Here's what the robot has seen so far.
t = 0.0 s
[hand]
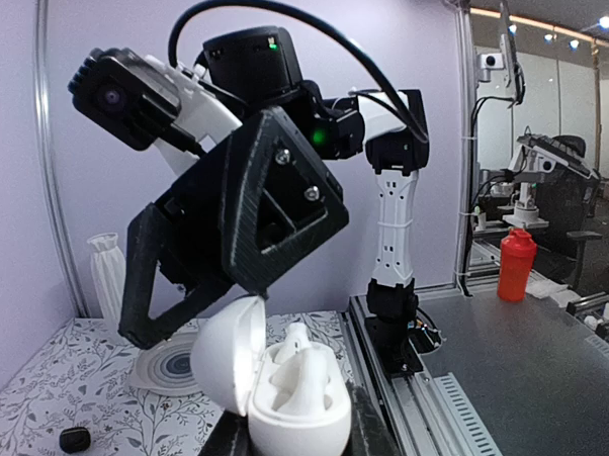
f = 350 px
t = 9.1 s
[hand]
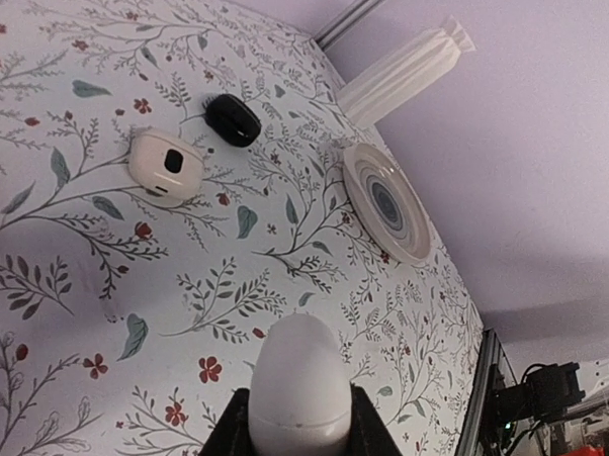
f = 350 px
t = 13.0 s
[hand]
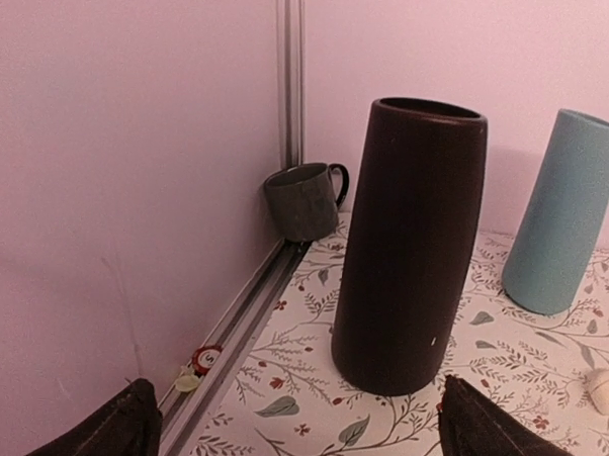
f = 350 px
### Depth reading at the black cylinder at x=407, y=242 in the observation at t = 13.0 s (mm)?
Roughly 187 millimetres

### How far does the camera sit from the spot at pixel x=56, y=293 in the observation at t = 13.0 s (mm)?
Roughly 173 millimetres

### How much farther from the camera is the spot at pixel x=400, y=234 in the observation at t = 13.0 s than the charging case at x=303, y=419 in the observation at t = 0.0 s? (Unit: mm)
121 millimetres

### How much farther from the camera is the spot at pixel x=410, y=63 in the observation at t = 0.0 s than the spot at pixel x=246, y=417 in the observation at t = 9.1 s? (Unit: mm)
612 millimetres

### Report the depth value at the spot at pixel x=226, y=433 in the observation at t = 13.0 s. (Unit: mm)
Roughly 222 millimetres

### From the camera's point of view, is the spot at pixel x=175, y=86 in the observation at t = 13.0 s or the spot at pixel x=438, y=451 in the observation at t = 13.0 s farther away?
The spot at pixel x=175, y=86 in the observation at t = 13.0 s

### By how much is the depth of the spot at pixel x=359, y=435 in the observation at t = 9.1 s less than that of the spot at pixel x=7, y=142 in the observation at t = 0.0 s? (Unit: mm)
483 millimetres

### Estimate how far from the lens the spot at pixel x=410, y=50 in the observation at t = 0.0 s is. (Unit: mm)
Roughly 682 millimetres

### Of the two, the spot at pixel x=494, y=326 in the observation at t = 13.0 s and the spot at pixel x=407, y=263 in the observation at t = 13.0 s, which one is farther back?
The spot at pixel x=494, y=326 in the observation at t = 13.0 s

